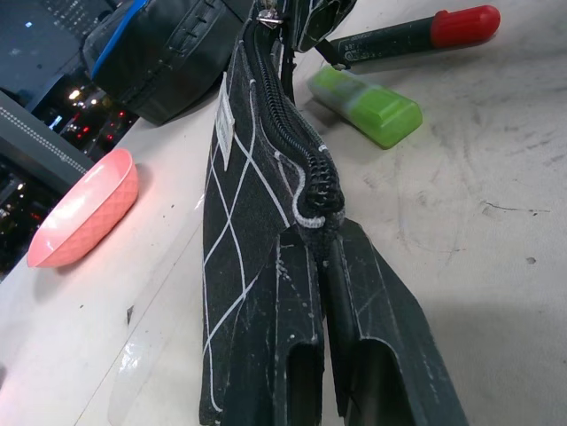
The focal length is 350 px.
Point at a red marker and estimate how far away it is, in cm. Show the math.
Position in the image: (446, 30)
Edge pixels: (414, 21), (419, 51)
Apparent size = √((419 - 414)² + (51 - 21)²) = 30 px
Physical size ≈ 1.8 cm
Distance = focal length × physical size / apparent size = 350 × 1.8 / 30 = 21.0 cm
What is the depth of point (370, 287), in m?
0.07
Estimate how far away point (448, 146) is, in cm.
15.7
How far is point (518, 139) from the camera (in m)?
0.14
